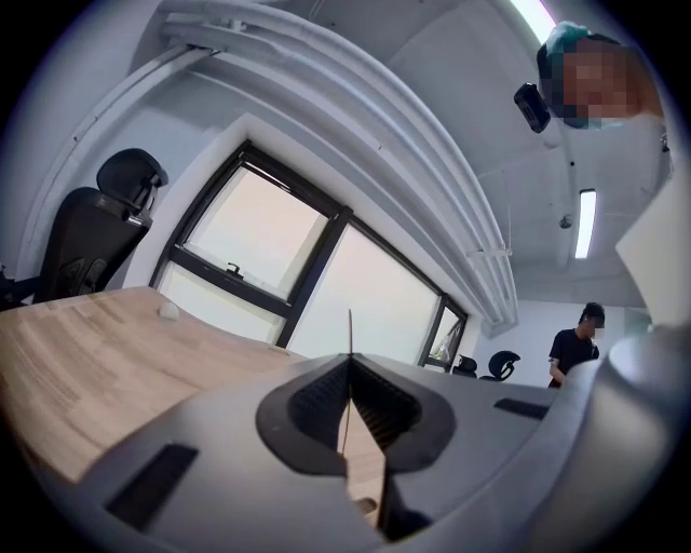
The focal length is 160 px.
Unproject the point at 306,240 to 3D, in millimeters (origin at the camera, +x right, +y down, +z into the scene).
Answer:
(-280, -252, 1100)

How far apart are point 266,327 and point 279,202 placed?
83.6 cm

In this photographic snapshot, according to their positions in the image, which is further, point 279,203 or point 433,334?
point 433,334

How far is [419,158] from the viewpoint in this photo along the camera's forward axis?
758 mm

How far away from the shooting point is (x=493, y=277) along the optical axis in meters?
1.392

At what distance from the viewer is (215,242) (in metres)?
0.824

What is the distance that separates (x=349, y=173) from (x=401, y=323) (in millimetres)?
1403

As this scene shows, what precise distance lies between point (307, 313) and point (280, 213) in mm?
717

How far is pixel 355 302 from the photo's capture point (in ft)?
4.307

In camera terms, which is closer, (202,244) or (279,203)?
(202,244)

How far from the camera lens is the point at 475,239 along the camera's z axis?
3.668ft

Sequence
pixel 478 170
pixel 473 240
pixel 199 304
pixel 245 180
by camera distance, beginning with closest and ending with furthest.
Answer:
pixel 199 304
pixel 245 180
pixel 473 240
pixel 478 170

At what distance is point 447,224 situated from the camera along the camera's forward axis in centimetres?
111.5

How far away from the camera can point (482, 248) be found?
115.7cm

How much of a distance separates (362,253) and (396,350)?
105.4 cm

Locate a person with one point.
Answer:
(572,345)

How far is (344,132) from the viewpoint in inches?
31.49

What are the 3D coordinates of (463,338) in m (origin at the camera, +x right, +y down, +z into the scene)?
(1.811, 0.963, 2.112)
